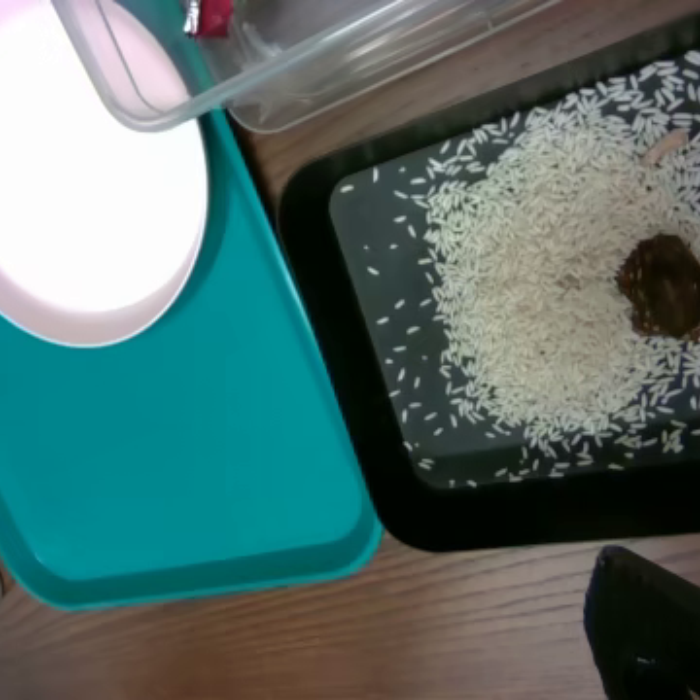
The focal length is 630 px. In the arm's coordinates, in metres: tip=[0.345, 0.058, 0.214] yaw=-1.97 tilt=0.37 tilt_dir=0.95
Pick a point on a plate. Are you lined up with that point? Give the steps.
Plate: pixel (65, 193)
Spot straight below the gripper: (455, 272)
Gap right in the picture: about -0.215 m
Gap up in the picture: about 0.026 m
Picture right, in the arm's axes = (cos(yaw), sin(yaw)) = (cos(-1.97), sin(-1.97)) = (-0.389, -0.921)
Picture up, in the arm's axes = (-sin(yaw), cos(yaw)) = (0.921, -0.389)
Move = gap right * picture right + gap up * picture up = -0.215 * (-0.389, -0.921) + 0.026 * (0.921, -0.389) = (0.108, 0.188) m
Target = tip + move = (0.345, 0.058) + (0.108, 0.188) = (0.453, 0.246) m
Length of the move = sqrt(0.108^2 + 0.188^2) = 0.217 m
Lined up (within 0.02 m)? 0.217 >= 0.02, so no
